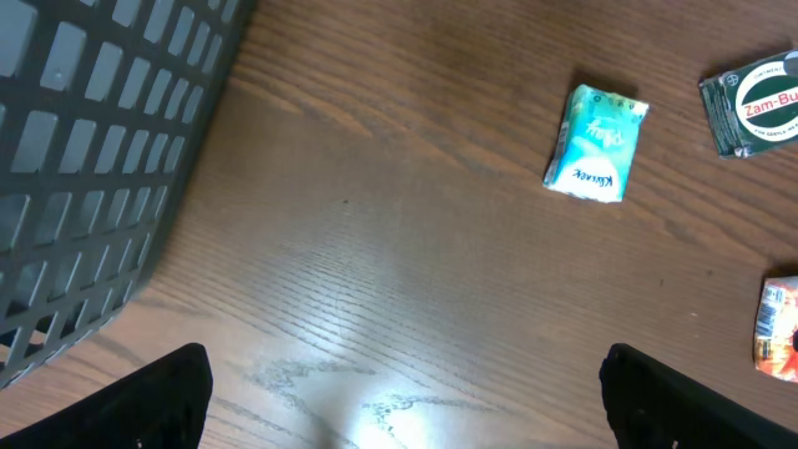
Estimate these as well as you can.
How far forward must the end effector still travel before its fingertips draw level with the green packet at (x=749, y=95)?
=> 227 mm.
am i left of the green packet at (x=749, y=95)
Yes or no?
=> Yes.
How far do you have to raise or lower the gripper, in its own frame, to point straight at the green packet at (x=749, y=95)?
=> 30 mm up.
